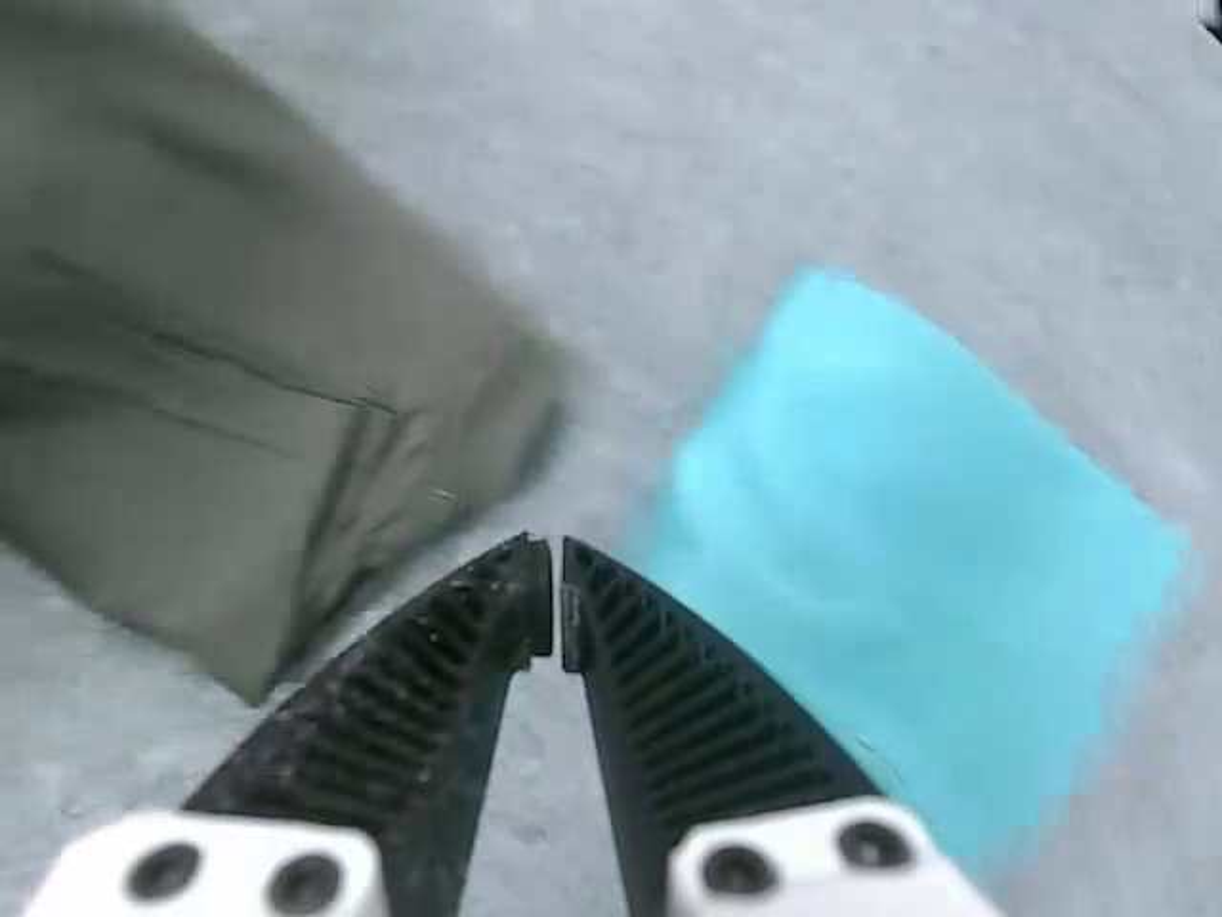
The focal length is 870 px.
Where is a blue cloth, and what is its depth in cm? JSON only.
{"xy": [871, 514], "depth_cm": 26.8}
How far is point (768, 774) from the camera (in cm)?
8.8
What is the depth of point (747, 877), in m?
0.075
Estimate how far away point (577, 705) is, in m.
0.283
